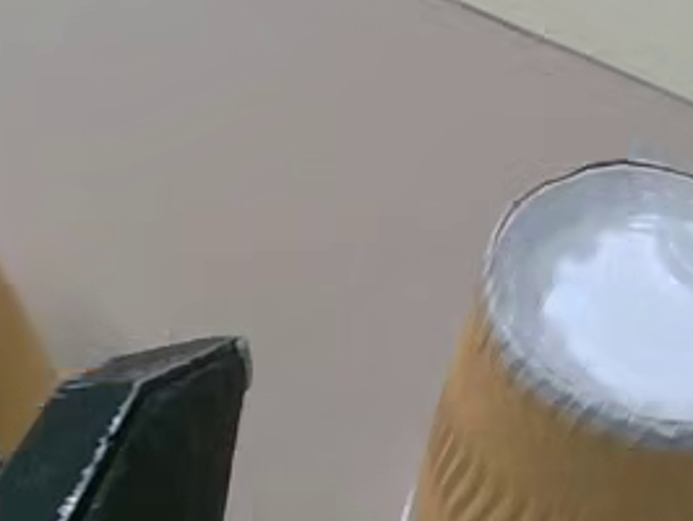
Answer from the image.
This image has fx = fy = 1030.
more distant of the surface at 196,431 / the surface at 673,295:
The surface at 673,295
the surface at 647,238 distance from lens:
159 millimeters
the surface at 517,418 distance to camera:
146 millimeters
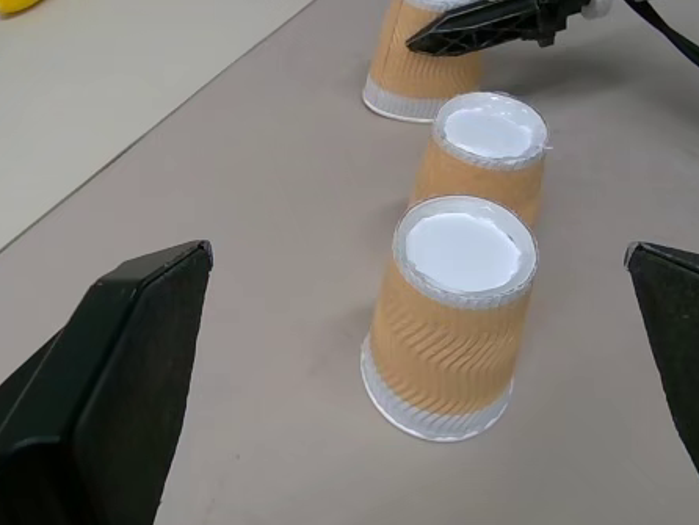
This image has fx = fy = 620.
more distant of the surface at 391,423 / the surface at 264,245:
The surface at 264,245
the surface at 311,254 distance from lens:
328 millimeters
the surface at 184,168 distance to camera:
370 millimeters
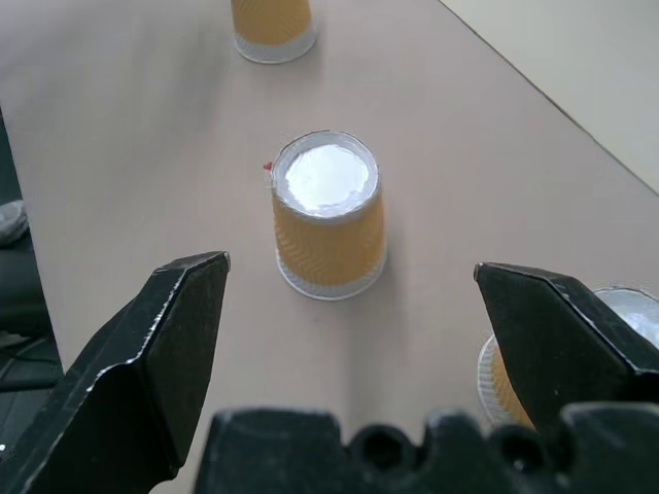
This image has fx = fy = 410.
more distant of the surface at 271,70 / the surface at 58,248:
The surface at 271,70
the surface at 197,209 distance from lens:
302 millimeters
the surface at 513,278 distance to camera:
85 millimeters
